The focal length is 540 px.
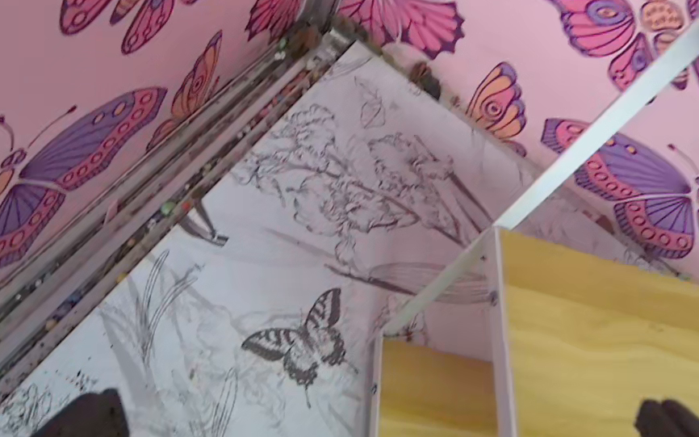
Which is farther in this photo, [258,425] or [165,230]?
[165,230]

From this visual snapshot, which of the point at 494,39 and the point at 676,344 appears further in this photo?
the point at 494,39

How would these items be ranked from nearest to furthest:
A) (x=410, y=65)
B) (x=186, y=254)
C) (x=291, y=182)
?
(x=186, y=254) < (x=291, y=182) < (x=410, y=65)

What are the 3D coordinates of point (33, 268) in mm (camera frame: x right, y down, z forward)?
(-242, 32, 447)

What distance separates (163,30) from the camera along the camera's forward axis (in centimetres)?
40.3

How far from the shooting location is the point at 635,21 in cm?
47.3

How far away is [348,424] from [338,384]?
27 millimetres

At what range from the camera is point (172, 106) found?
19.79 inches

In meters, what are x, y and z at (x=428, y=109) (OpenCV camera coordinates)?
(0.090, -0.118, 0.605)

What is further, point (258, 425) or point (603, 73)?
point (603, 73)

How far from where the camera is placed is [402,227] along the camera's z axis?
1.721 feet

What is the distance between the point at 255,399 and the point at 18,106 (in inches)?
9.51

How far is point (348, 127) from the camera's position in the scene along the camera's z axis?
55.9 centimetres

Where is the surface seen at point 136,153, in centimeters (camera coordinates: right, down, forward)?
(-19.3, -5.8, 50.7)

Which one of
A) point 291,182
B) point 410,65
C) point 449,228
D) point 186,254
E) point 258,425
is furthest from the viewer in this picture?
point 410,65

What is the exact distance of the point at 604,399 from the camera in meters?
0.258

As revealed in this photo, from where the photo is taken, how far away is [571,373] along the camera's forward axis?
0.259 meters

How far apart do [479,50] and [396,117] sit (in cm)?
11.6

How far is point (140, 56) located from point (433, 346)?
0.322 m

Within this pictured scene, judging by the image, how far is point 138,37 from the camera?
382mm

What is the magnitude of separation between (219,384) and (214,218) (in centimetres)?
12.3

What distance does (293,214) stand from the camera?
49.4cm

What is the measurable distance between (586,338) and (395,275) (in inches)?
9.59
